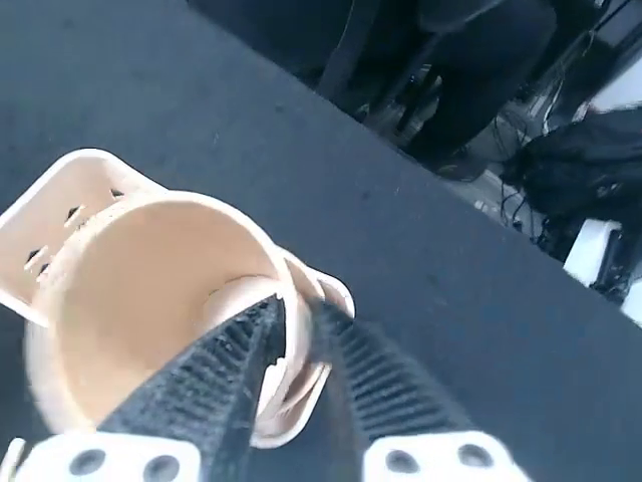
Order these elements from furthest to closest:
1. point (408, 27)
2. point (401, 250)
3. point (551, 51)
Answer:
point (551, 51)
point (408, 27)
point (401, 250)

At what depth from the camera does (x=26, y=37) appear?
16.26 inches

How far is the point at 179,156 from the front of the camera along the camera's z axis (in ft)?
1.275

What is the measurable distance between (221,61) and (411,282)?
276mm

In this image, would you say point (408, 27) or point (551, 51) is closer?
point (408, 27)

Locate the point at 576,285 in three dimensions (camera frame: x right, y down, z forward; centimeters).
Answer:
(23.7, 4.6, 41.5)

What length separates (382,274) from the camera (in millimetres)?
381

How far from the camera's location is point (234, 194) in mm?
384

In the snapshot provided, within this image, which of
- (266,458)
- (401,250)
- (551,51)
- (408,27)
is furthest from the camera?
(551,51)

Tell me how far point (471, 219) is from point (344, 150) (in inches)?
5.27

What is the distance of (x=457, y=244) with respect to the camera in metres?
0.407

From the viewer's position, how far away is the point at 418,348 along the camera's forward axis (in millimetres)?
362

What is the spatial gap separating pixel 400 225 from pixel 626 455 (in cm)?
25.6

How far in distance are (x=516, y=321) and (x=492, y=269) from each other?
48mm

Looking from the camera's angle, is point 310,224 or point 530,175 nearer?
point 310,224

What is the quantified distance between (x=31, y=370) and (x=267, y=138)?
25.6 cm

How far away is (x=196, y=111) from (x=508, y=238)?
1.005ft

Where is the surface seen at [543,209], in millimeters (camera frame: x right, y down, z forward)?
(604, -67, 1212)

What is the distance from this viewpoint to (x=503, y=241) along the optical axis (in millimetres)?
418

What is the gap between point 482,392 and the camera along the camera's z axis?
359 mm

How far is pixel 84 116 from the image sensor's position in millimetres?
388

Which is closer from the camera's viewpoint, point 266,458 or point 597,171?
point 266,458

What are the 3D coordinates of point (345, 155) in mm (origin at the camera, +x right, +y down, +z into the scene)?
(28, -74, 422)
